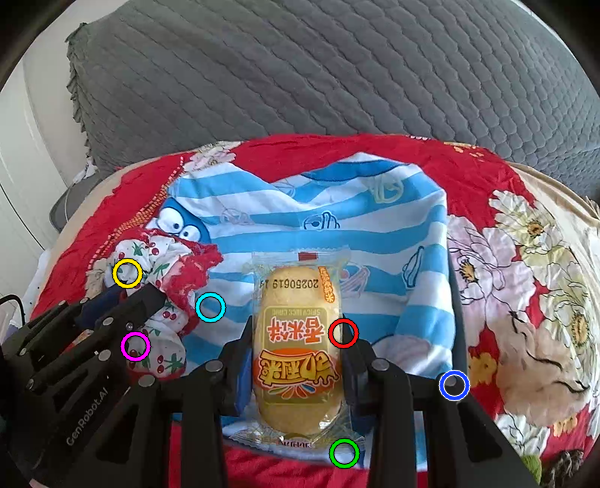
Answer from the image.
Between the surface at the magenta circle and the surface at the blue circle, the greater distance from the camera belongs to the surface at the magenta circle.
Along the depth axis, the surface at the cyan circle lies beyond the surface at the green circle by 81 millimeters.
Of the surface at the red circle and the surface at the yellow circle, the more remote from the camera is the surface at the yellow circle.
